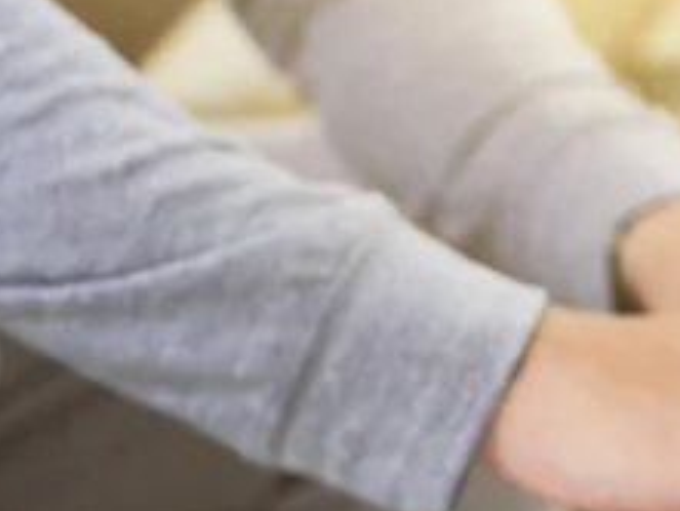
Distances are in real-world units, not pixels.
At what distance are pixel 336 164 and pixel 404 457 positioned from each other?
0.51m

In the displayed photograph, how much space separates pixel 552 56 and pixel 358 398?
356 millimetres

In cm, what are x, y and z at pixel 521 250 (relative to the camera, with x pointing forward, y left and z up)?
(117, -9, 0)

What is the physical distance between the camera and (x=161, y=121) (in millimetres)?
880

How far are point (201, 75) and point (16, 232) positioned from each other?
1121mm

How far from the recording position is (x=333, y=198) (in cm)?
88

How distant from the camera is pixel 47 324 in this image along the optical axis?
0.90 meters

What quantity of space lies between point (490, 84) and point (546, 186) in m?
0.07

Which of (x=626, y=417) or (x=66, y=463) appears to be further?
(x=66, y=463)

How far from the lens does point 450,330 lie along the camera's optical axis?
86cm

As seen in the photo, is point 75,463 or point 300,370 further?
point 75,463

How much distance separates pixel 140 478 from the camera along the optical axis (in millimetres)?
1308

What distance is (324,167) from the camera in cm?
138

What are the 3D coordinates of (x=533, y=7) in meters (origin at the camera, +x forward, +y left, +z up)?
(1.21, -0.10, 0.12)

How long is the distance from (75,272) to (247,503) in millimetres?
499

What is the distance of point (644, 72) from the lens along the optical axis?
85.6 inches

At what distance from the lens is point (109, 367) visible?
0.91 m

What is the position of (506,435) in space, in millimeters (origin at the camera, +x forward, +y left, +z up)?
(854, -58, -63)

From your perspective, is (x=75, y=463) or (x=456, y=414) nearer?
(x=456, y=414)

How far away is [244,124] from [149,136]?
741 mm

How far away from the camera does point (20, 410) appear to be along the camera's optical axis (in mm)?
1266
